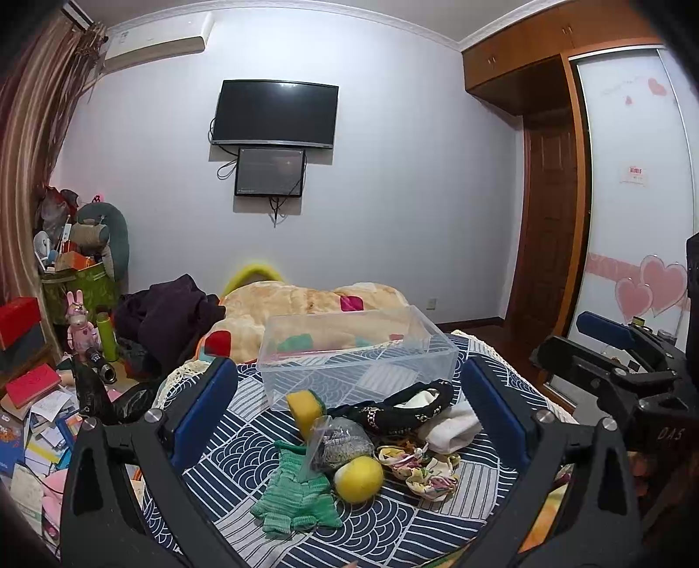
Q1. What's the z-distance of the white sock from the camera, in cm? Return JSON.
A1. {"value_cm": 23}

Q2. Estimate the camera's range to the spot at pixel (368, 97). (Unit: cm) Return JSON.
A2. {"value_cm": 149}

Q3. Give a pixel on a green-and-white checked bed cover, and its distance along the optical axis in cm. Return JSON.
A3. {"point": null, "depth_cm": null}

